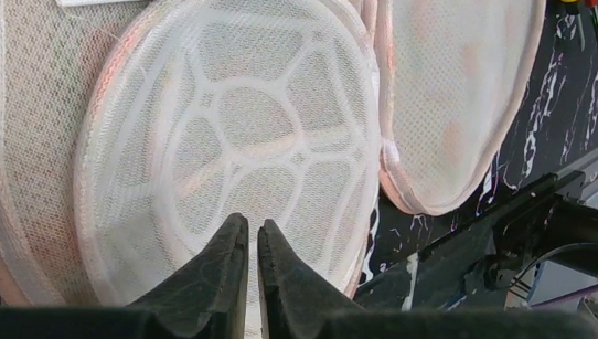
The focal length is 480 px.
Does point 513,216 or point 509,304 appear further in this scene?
point 509,304

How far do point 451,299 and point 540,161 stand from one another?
6.33 inches

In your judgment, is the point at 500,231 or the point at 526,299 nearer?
the point at 500,231

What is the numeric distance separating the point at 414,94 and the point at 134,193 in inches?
6.73

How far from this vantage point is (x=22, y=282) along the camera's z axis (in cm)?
12.3

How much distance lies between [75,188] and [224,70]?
0.229 ft

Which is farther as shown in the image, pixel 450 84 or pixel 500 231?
pixel 500 231

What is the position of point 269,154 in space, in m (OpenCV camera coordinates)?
(-0.013, -0.007, 0.202)

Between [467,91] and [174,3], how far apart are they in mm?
214

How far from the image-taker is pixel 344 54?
0.204m

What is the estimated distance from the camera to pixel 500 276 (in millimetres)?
446

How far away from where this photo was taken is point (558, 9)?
0.401 metres

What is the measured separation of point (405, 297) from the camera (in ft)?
1.127

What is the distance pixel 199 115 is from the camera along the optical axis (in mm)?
171

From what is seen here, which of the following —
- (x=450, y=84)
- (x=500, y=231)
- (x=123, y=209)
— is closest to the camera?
(x=123, y=209)

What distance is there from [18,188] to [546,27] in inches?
15.82

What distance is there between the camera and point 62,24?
12.3 centimetres

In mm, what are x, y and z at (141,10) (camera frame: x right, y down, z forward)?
(-47, -47, 137)

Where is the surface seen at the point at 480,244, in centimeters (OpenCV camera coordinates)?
(15.2, 6.3, 41.7)

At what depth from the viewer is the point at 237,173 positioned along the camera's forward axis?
0.193 metres

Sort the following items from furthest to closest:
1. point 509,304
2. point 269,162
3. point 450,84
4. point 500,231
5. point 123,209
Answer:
point 509,304, point 500,231, point 450,84, point 269,162, point 123,209

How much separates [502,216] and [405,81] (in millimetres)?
231

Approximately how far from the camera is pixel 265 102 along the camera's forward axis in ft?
0.635
